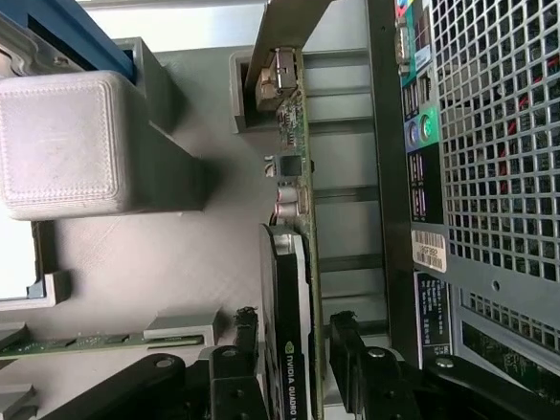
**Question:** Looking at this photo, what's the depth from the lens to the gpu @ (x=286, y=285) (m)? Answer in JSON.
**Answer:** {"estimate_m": 0.138}

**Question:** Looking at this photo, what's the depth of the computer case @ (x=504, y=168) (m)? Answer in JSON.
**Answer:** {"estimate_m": 0.127}

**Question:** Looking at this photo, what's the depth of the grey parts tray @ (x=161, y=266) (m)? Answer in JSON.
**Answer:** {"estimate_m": 0.212}

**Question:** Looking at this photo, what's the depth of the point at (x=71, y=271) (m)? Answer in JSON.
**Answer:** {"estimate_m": 0.209}

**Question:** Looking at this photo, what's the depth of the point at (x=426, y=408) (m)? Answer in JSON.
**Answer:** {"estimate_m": 0.096}

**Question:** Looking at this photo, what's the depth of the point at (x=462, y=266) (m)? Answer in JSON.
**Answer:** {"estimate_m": 0.155}

